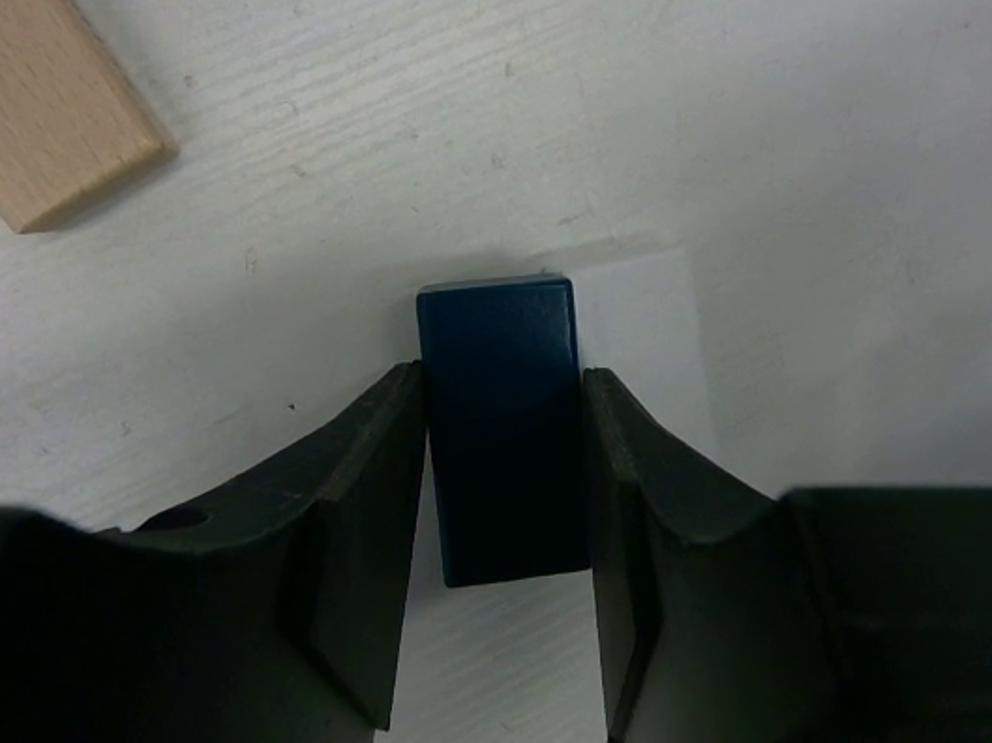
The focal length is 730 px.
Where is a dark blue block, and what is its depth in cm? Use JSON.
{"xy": [501, 443], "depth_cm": 14.2}
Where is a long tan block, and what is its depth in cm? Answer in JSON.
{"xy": [29, 68], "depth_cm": 12.4}
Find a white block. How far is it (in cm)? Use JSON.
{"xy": [655, 334], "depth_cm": 17.7}
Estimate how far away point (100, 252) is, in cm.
14.4
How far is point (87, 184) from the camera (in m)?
0.128
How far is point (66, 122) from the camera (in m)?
0.126
